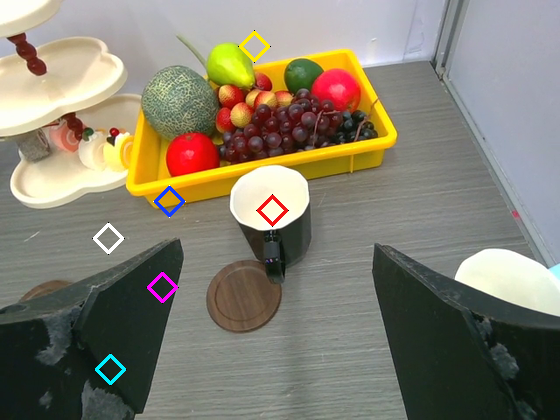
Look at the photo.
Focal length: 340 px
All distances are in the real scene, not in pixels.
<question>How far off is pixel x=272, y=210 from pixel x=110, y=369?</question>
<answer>Around 27.3 cm, point to point.</answer>
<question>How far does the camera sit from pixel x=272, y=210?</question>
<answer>I'd estimate 35.8 cm.</answer>
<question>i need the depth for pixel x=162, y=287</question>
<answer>12.8 cm.</answer>
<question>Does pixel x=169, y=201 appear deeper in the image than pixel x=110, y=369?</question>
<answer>yes</answer>
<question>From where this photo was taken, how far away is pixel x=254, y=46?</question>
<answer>65.8 cm or so.</answer>
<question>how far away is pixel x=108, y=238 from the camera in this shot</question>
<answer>48.6 cm.</answer>
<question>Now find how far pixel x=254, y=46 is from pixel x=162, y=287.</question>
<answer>Approximately 63.2 cm.</answer>
